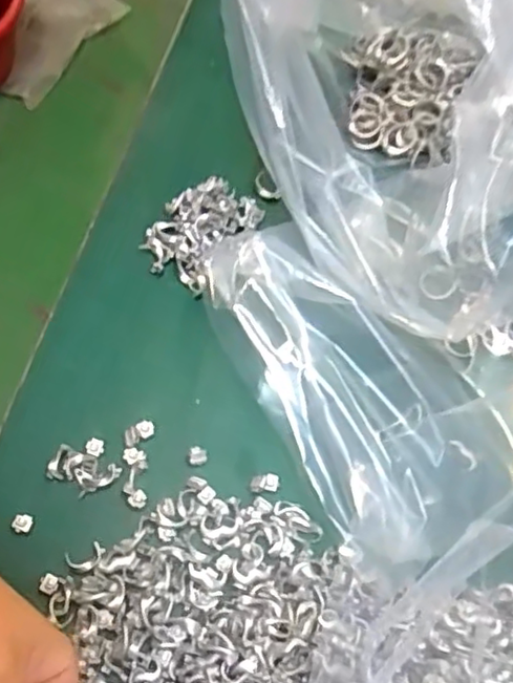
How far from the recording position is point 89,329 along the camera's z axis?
15.75 inches

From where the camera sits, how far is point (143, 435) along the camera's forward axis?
362 millimetres

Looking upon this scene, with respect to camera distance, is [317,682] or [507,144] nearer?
[317,682]

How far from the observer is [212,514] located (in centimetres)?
34.6

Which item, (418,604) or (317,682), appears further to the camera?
(418,604)

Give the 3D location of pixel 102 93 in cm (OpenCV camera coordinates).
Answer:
(-31.8, -48.0, 145.5)

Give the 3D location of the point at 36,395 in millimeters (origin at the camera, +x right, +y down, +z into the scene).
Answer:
(-122, 31, 368)

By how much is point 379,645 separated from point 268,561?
6.5 cm

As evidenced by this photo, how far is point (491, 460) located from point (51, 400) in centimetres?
24.5

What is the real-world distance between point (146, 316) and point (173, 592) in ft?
0.546

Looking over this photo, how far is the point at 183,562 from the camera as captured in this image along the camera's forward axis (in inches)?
12.90

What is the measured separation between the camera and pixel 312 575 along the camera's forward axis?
337 millimetres

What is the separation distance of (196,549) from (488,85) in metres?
0.253

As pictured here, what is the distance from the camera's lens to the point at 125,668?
296 millimetres

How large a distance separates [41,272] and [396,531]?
102.5 cm

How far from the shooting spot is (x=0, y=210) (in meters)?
1.291

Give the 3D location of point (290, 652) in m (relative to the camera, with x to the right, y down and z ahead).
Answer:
(0.016, 0.146, 0.307)

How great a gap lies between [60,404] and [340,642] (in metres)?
0.191

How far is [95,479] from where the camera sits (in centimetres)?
34.1

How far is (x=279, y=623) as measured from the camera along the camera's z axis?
0.315 metres

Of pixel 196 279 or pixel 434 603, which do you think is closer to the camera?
pixel 434 603

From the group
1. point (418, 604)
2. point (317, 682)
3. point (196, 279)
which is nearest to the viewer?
point (317, 682)

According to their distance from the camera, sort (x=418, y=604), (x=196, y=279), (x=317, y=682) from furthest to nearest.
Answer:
(x=196, y=279), (x=418, y=604), (x=317, y=682)
